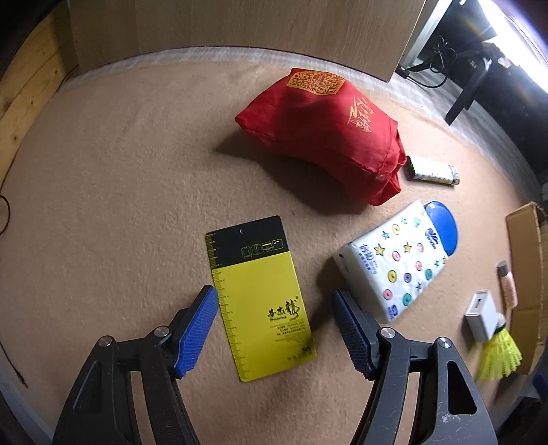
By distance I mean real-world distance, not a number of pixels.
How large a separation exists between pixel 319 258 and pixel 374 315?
50 millimetres

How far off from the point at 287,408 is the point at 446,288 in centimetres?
15.9

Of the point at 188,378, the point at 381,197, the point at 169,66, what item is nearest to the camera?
the point at 188,378

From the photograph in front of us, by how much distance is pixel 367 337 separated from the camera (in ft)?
0.227

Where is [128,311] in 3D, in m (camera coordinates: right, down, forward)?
(-0.098, 0.053, 0.109)

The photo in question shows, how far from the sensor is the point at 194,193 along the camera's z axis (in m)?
0.134

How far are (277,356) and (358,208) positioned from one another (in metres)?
0.113

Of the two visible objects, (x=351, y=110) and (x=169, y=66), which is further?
(x=169, y=66)

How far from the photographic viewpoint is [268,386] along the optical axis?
10.6 centimetres

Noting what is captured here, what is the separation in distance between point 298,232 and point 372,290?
0.058m

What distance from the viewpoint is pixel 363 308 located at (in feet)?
0.385

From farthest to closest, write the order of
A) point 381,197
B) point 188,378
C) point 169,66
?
point 169,66
point 381,197
point 188,378

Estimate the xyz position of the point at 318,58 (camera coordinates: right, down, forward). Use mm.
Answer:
(57, -229, 205)

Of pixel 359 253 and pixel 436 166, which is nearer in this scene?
pixel 359 253

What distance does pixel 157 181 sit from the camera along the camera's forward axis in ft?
0.440

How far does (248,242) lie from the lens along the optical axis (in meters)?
0.129

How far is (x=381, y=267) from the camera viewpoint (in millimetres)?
108

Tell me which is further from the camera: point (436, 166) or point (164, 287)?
point (436, 166)

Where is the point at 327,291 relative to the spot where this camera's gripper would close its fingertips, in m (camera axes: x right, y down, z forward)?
(0.033, 0.002, -0.006)

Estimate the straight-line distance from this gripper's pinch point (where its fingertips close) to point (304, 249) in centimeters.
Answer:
3.1

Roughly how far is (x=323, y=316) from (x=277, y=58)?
27.6 cm

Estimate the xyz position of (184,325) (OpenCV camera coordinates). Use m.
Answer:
(-0.037, 0.038, 0.076)

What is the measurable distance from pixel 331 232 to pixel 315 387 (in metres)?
0.104

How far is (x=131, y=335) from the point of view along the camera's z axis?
105 mm

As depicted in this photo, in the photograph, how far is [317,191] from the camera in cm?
14.2

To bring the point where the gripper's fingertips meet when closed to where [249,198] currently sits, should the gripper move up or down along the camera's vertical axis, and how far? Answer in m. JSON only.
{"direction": "up", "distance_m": 0.057}

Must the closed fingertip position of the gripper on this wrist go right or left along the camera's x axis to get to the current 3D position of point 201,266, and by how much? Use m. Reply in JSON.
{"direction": "left", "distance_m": 0.044}
